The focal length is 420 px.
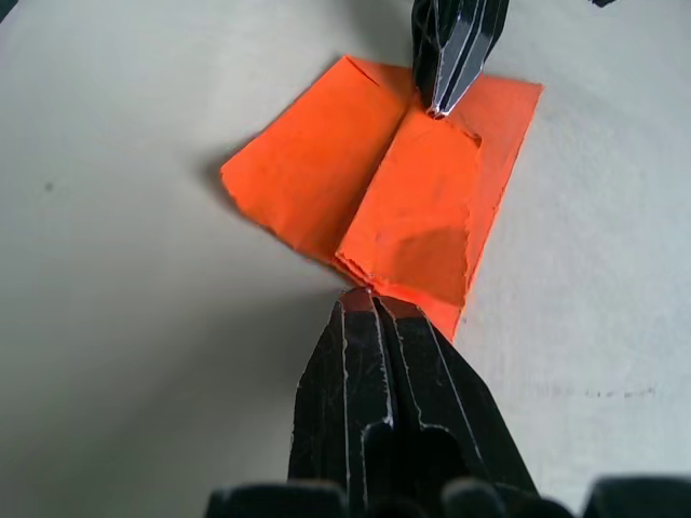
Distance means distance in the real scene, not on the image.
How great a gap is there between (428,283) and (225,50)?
0.318ft

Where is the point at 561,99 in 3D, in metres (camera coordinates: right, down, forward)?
(0.100, -0.072, 0.192)

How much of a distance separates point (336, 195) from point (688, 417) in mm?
131

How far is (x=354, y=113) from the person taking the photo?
0.140 meters

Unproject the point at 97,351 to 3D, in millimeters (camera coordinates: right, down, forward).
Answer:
(-50, 19, 84)

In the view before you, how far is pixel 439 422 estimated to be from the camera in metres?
0.058

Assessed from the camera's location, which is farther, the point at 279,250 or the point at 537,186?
the point at 537,186

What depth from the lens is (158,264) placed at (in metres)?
0.096

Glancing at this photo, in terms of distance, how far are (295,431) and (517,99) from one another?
0.169 m

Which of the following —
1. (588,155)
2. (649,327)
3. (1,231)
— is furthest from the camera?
(588,155)

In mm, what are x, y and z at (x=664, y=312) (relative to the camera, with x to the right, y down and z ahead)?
(115, 20, 150)

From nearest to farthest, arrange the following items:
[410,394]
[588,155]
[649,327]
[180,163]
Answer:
[410,394], [180,163], [649,327], [588,155]

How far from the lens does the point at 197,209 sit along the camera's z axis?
0.345 ft

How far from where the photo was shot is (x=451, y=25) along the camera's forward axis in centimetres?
14.0

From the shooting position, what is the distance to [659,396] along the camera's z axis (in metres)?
0.131

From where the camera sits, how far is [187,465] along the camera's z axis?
7.9cm

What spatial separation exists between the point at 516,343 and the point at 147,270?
99 mm

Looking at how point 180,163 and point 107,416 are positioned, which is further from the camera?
point 180,163

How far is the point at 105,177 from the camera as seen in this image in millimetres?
101

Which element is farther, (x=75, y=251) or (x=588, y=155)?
(x=588, y=155)

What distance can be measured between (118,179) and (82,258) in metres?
0.022

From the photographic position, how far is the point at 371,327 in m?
0.076

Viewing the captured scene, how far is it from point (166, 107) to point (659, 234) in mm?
190
